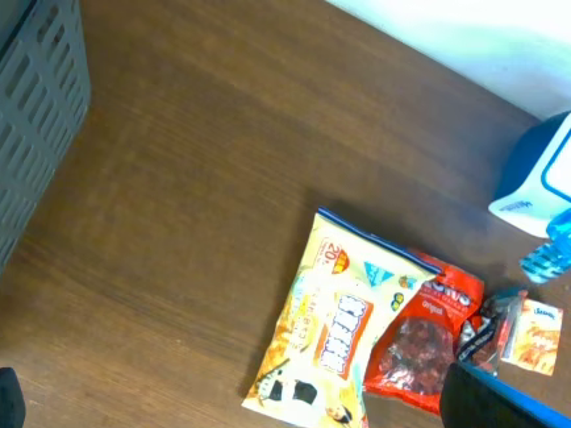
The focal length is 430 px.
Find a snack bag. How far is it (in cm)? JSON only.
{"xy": [361, 277], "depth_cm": 43.3}
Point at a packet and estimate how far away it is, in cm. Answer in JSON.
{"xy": [530, 349], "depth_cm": 46.9}
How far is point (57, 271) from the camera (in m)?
0.44
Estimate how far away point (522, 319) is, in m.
0.46
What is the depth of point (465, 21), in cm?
46.1
